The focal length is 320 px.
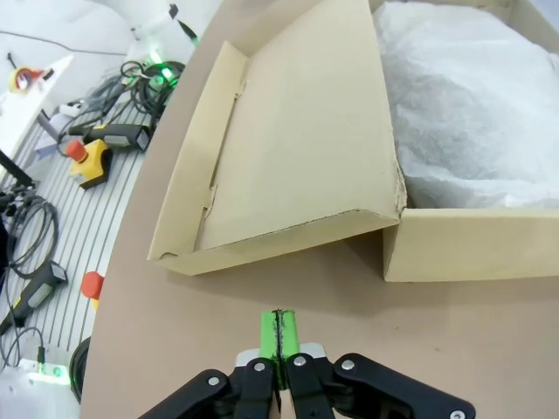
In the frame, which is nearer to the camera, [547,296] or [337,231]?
[337,231]

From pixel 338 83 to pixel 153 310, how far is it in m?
0.267

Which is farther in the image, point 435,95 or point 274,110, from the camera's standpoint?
point 274,110

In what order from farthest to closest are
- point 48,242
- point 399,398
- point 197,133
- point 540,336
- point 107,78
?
point 107,78
point 48,242
point 197,133
point 540,336
point 399,398

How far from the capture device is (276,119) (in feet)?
0.970

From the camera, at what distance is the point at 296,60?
12.32 inches

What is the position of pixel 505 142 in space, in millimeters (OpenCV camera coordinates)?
(162, -53, 184)

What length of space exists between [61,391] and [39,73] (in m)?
1.096

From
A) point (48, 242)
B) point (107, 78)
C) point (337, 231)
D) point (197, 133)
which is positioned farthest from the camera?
point (107, 78)

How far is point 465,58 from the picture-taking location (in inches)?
8.84

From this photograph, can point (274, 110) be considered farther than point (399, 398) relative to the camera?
Yes

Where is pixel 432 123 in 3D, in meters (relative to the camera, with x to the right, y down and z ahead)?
(0.121, -0.073, 0.224)

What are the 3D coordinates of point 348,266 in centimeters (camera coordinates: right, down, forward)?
(6.0, 4.3, 26.5)

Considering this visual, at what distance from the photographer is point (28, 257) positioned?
0.551 meters

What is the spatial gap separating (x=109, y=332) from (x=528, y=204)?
37.5 centimetres

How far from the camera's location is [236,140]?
0.350m

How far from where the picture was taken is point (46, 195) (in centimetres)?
65.1

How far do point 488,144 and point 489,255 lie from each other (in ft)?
0.259

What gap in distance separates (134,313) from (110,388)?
8.6cm

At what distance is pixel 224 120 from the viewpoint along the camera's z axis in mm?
379

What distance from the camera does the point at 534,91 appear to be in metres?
0.186

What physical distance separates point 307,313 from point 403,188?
14.0 centimetres

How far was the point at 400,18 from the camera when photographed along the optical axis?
28.9 centimetres
